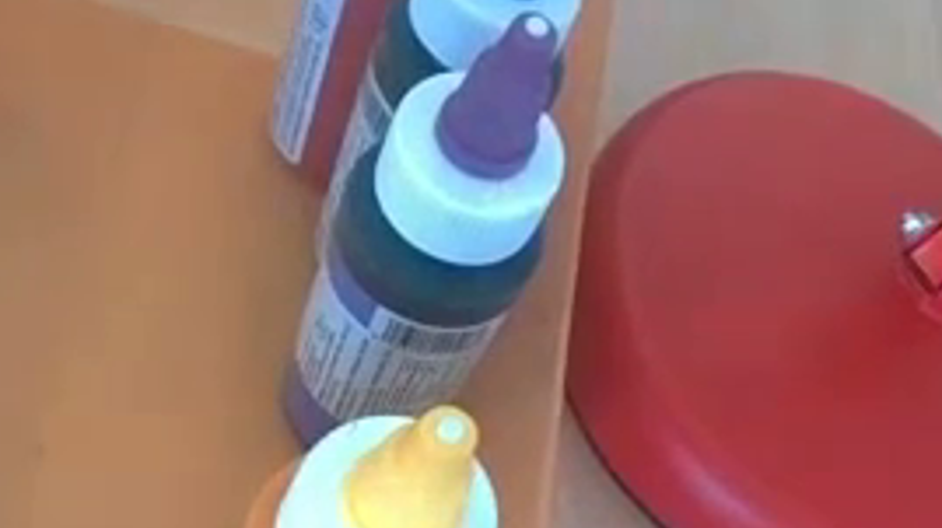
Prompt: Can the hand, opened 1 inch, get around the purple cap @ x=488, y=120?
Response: Yes.

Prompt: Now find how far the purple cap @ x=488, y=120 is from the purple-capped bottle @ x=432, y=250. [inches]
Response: That's roughly 0.9 inches.

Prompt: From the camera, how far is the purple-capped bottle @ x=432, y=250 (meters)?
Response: Its depth is about 0.174 meters.

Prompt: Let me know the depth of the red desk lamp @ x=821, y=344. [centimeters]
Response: The depth is 27.5 centimeters.

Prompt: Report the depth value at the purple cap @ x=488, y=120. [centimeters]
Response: Roughly 16.1 centimeters from the viewpoint.

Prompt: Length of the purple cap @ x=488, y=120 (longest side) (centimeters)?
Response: Probably 2.4 centimeters.

